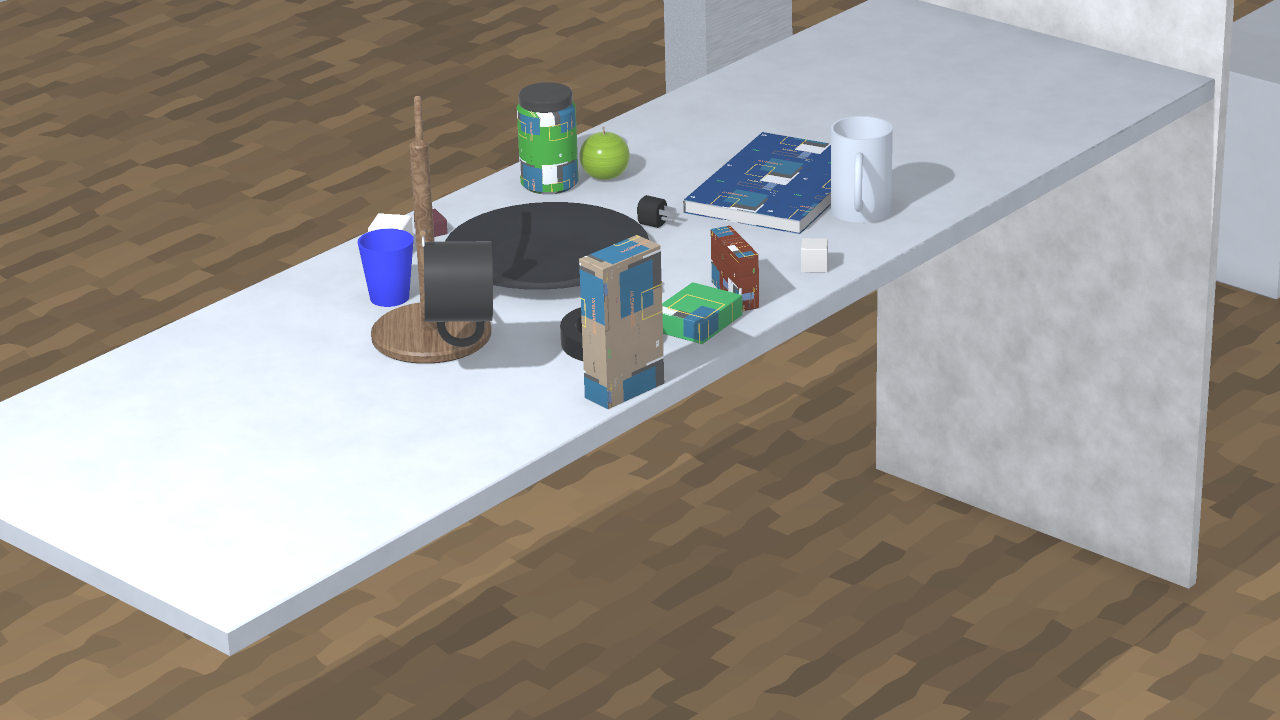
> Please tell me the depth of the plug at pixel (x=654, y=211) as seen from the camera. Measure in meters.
3.78 m.
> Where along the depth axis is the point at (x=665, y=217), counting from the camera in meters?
3.79 m.
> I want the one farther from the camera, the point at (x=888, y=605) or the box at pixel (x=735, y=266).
The point at (x=888, y=605).
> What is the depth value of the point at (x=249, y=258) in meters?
5.66 m.
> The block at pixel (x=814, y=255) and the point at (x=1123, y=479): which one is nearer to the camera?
The block at pixel (x=814, y=255).
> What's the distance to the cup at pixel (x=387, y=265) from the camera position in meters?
3.58 m.
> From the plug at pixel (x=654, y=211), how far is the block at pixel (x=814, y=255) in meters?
0.23 m.
